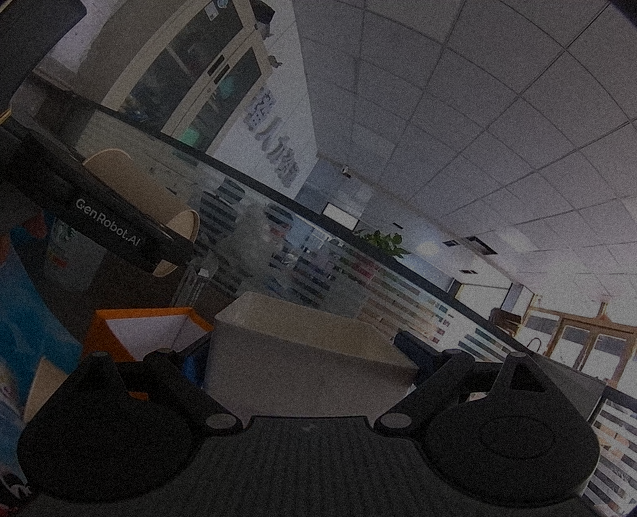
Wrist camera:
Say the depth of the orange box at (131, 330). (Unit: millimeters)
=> 336
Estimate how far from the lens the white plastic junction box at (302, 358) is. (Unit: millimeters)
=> 97
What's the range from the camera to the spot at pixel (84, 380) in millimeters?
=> 65
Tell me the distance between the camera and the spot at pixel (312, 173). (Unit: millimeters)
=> 4981
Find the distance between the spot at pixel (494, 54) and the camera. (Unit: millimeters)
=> 1177
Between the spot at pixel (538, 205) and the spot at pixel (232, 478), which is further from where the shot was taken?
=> spot at pixel (538, 205)
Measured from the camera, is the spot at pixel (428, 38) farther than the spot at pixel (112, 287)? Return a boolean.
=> true
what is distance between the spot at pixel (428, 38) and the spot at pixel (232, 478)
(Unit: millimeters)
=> 2194
